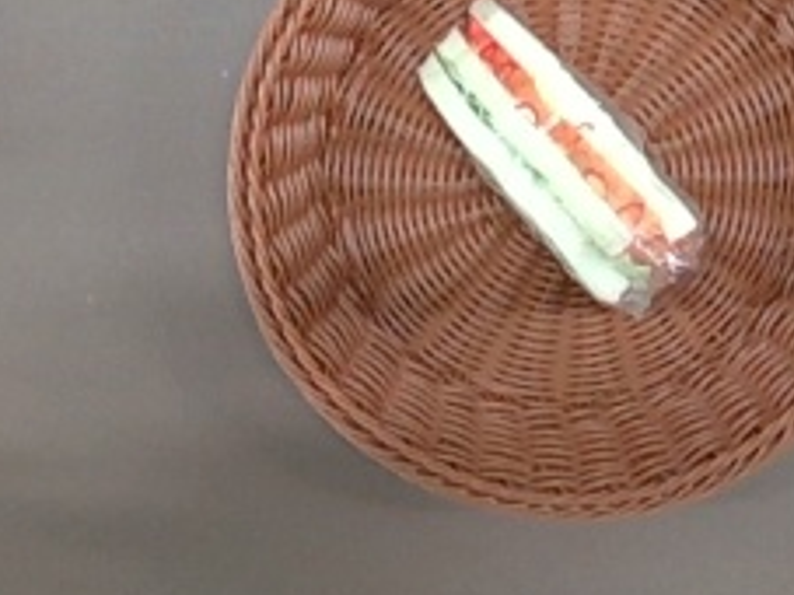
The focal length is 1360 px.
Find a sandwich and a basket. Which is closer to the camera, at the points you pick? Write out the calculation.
Sandwich: pixel (557, 152), depth ≈ 52.4 cm
Basket: pixel (355, 218), depth ≈ 62.1 cm
Compare the depths: 52.4 < 62.1
Closer: sandwich
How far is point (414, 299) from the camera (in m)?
0.628
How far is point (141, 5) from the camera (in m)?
0.614
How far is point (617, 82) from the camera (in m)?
0.603
